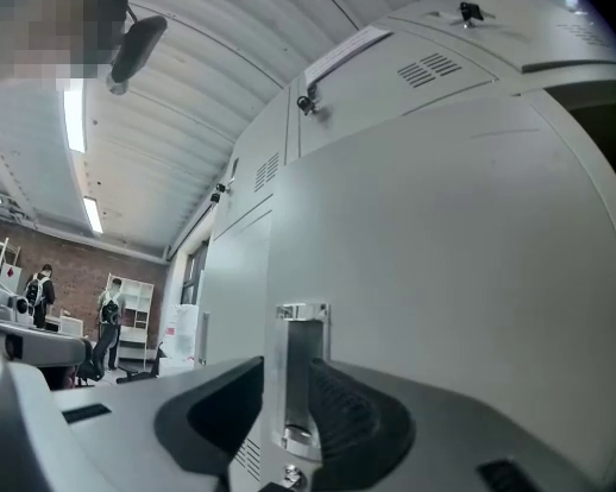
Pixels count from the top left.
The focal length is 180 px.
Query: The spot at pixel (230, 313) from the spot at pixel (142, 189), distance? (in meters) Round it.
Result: 2.92 m
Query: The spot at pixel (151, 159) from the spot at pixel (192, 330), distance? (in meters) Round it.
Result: 2.00 m
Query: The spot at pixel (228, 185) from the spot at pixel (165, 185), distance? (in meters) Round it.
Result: 2.37 m
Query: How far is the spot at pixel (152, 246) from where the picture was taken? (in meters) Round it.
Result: 3.36 m
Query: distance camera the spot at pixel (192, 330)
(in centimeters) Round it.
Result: 112 cm
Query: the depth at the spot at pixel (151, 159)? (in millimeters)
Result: 1572 mm
